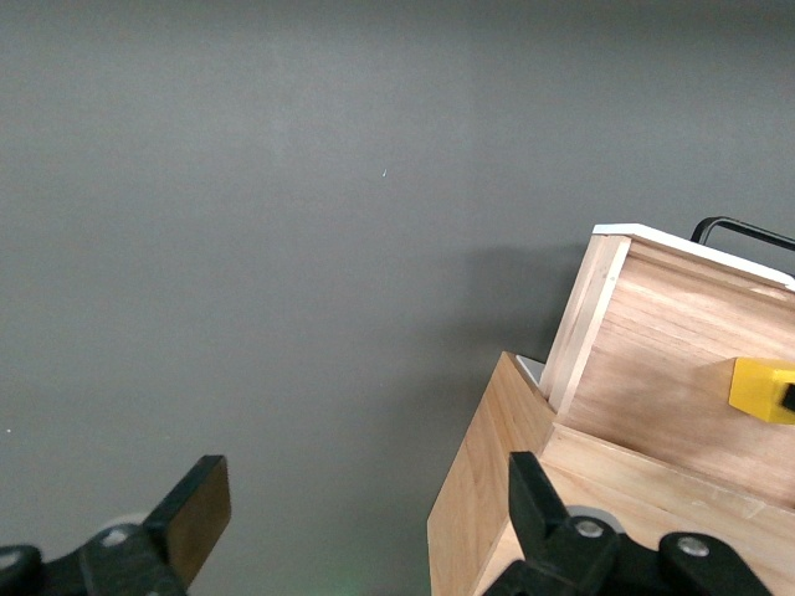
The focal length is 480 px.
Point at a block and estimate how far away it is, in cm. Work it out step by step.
Position in the image: (760, 389)
Edge pixels: (760, 419), (764, 359)
Span in the image = sqrt((764 - 760)^2 + (419 - 359)^2) = 60 px
True span ≈ 5.4 cm
Distance = focal length * true span / span in the image = 480 * 5.4 / 60 = 43.2 cm
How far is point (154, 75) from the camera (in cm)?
52.7
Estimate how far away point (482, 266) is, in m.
0.567
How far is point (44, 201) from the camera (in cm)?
55.7
